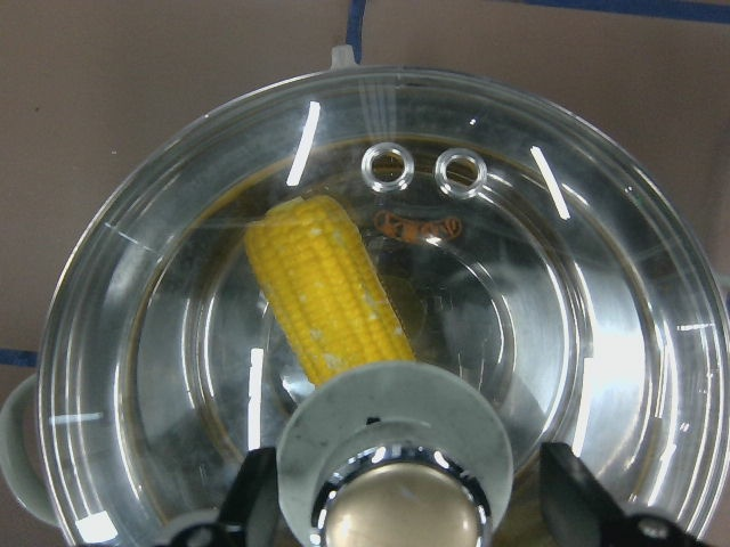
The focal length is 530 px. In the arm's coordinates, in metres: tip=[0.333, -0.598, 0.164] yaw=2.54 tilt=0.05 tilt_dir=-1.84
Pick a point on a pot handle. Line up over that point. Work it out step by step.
Pot handle: pixel (24, 481)
Where the gripper would land: (406, 464)
Gap right in the image ≈ -0.147 m
Gap up in the image ≈ -0.023 m
Image right, in the arm's axes = (cos(yaw), sin(yaw)) = (cos(2.54), sin(2.54)) = (-0.824, 0.566)
Image up, in the arm's axes = (-sin(yaw), cos(yaw)) = (-0.566, -0.824)
Move = gap right · image right + gap up · image up = -0.147 · (-0.824, 0.566) + (-0.023) · (-0.566, -0.824) = (0.134, -0.064) m
Target = tip + move = (0.333, -0.598) + (0.134, -0.064) = (0.467, -0.662) m
Length of the move = √(0.134² + (-0.064)²) = 0.148 m
Lined up before moving (within 0.02 m)? 0.148 ≥ 0.02, so no
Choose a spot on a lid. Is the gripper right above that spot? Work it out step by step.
Lid: pixel (541, 274)
Where the gripper would land: (406, 464)
Gap right in the image ≈ 0.071 m
Gap up in the image ≈ 0.050 m
Image right, in the arm's axes = (cos(yaw), sin(yaw)) = (cos(2.54), sin(2.54)) = (-0.824, 0.566)
Image up, in the arm's axes = (-sin(yaw), cos(yaw)) = (-0.566, -0.824)
Move = gap right · image right + gap up · image up = 0.071 · (-0.824, 0.566) + 0.050 · (-0.566, -0.824) = (-0.087, -0.001) m
Target = tip + move = (0.333, -0.598) + (-0.087, -0.001) = (0.246, -0.599) m
Length of the move = √((-0.087)² + (-0.001)²) = 0.087 m
Lined up (within 0.02 m)? 0.087 ≥ 0.02, so no
